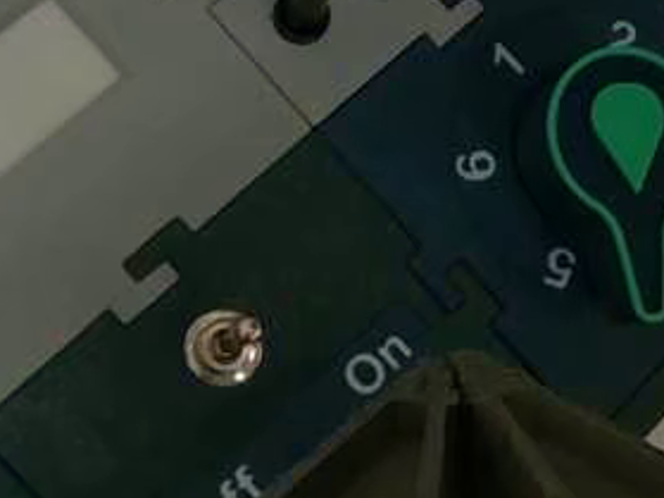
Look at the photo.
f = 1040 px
the point at [277, 449] camera distance	23.8 cm
the point at [291, 282] camera distance	24.2 cm
the point at [241, 339] camera distance	23.7 cm
the point at [20, 55] camera distance	23.7 cm
the point at [213, 17] camera distance	24.5 cm
the point at [296, 341] camera distance	24.1 cm
the point at [208, 401] observed depth	23.6 cm
